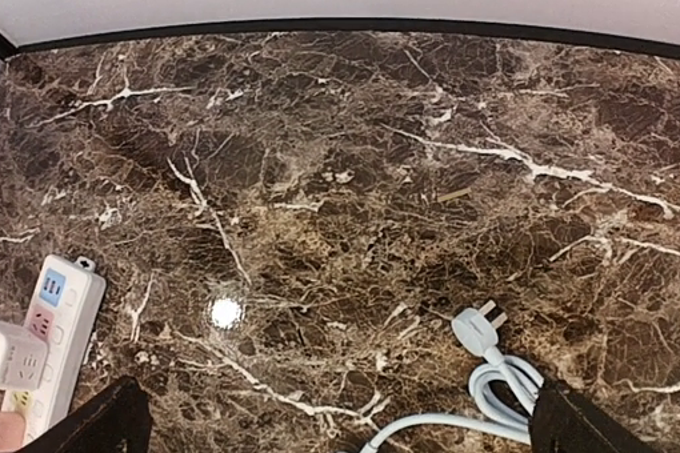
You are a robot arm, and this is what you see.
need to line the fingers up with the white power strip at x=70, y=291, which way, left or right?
Left, as far as I can tell.
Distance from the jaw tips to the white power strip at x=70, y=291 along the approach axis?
0.244 meters ahead.
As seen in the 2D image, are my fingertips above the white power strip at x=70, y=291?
No.
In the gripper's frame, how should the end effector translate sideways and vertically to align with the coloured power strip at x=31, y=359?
Move the gripper 0.301 meters to the left and 0.220 meters down.
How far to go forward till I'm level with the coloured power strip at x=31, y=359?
Roughly 0.177 meters.
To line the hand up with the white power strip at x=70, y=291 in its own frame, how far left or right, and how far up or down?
To line the gripper up with the white power strip at x=70, y=291 in its own frame, it should move 0.272 meters to the left and 0.183 meters down.
